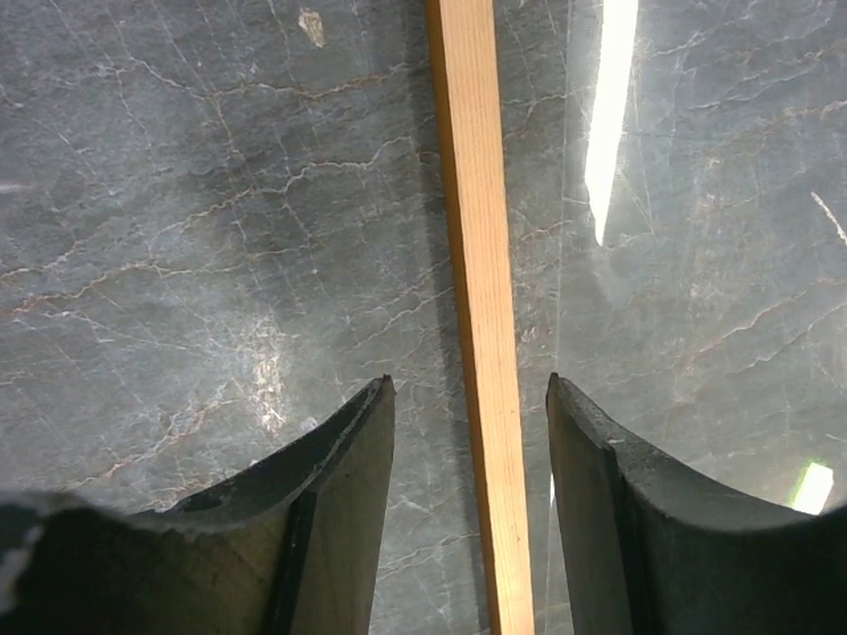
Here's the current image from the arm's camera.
For the fingertips to be even with the pane at <769, 263>, the arm must advance 8.9 cm.
To center on the pane at <769, 263>, the arm must translate right.
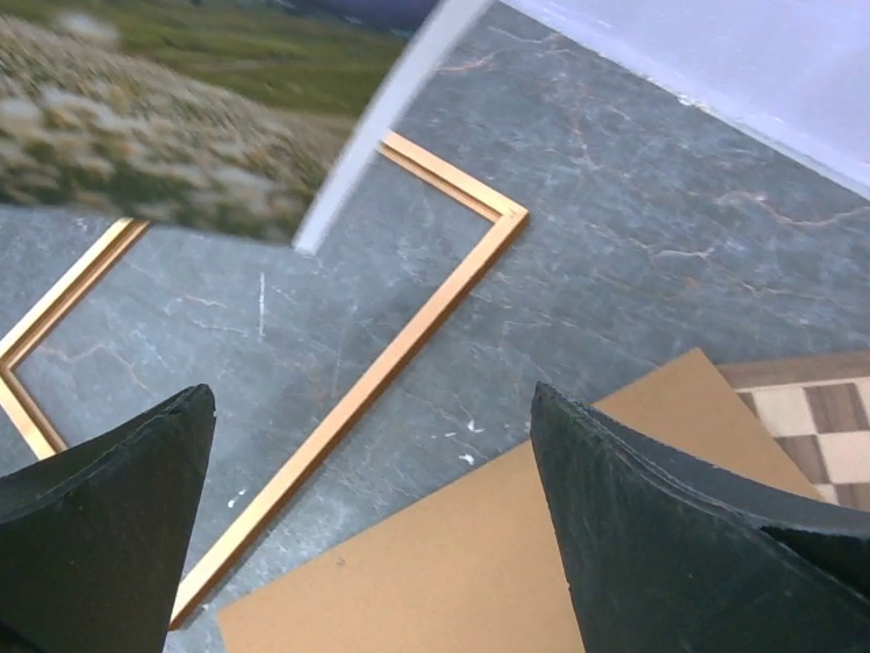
For the fingertips to be even with the brown-and-cream chessboard at <855, 414>, the arm must advance 10.8 cm.
To center on the brown-and-cream chessboard at <855, 414>, the arm must translate right.
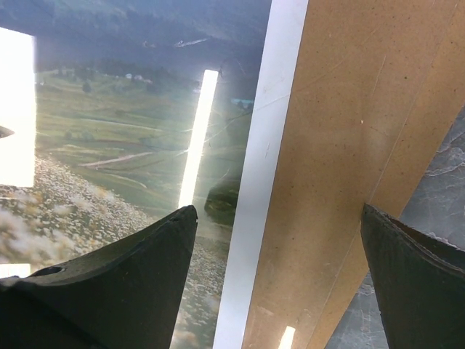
For the fingertips to be even with the board at <337, 145>, the arm must advance 2.6 cm.
To center on the board at <337, 145>, the arm must translate right.
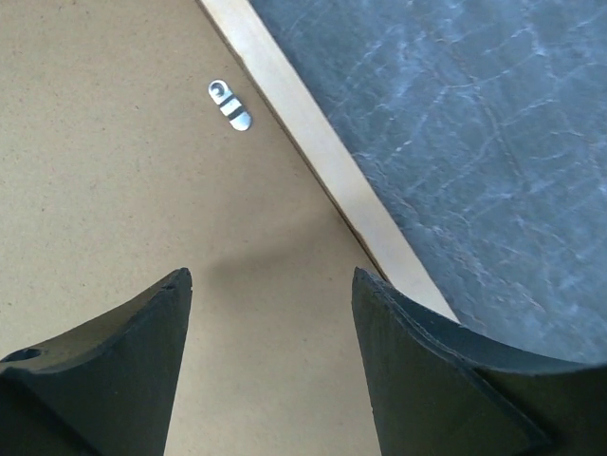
For the fingertips to be even with the board at <45, 171>, the arm must advance 4.4 cm.
To center on the board at <45, 171>, the arm must translate left.
